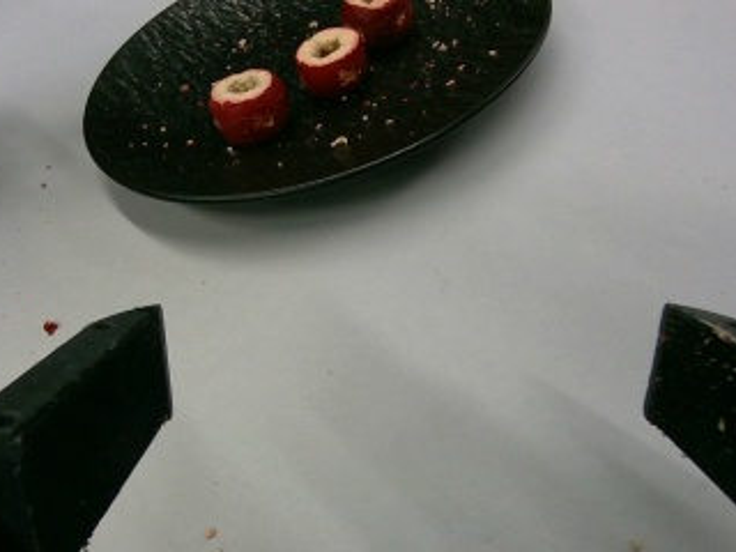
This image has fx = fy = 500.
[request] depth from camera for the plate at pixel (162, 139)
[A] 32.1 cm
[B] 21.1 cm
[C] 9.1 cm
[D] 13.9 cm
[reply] [B]
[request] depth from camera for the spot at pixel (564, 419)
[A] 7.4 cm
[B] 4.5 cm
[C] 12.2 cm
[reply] [C]
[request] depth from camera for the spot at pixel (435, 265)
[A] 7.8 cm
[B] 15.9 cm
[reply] [B]
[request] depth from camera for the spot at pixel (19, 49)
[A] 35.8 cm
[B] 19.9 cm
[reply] [A]
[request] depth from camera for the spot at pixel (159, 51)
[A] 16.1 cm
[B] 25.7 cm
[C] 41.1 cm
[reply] [B]
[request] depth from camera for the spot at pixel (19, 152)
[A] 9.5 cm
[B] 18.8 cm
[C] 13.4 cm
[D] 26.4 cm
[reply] [D]
